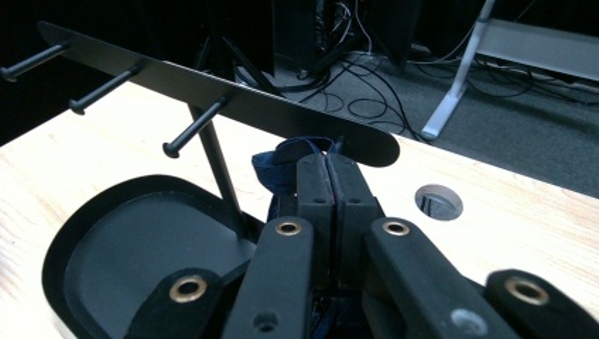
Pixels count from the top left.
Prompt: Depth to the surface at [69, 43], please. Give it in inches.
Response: 7.8in

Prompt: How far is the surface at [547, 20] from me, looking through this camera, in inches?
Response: 54.5in

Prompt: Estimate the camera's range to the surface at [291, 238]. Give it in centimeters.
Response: 6.9cm

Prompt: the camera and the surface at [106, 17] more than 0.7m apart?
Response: yes

